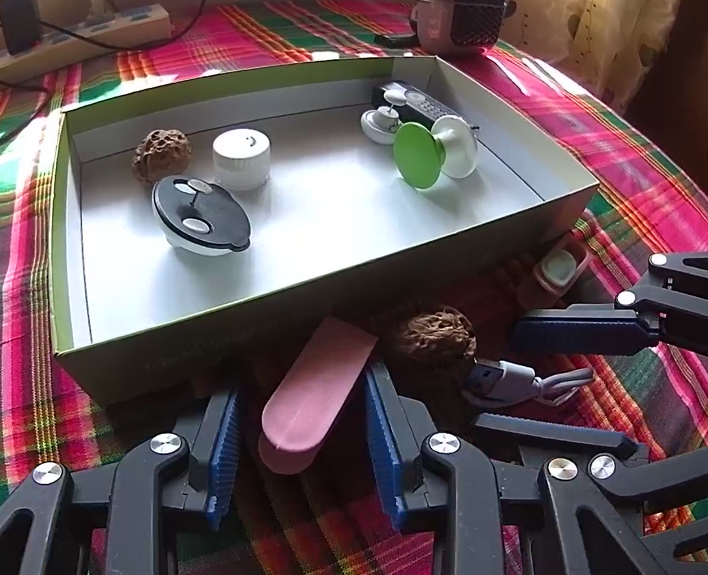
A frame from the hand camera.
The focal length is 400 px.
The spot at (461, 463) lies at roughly 7.5 cm from the camera.
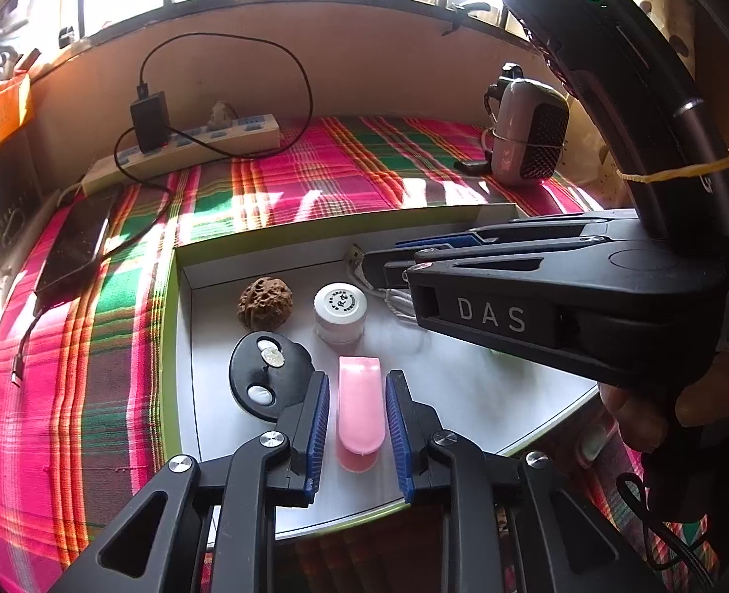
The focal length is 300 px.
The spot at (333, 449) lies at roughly 12.0 cm from the camera.
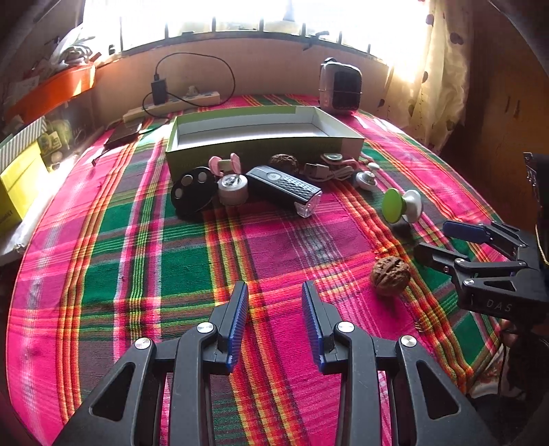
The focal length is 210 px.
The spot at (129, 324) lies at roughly 10.5 cm from the camera.
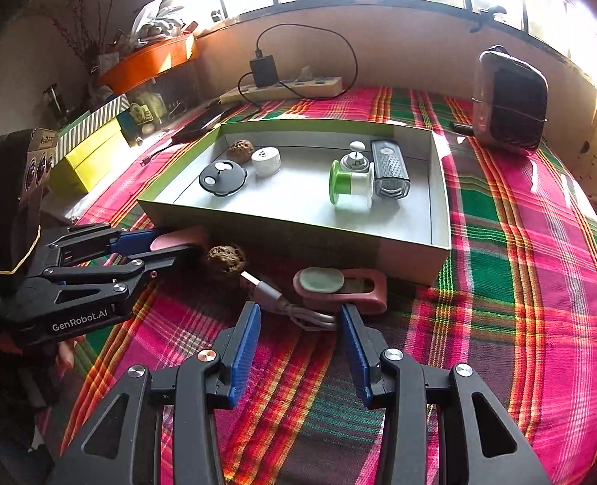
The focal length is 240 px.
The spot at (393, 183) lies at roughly 16.6 cm from the camera.
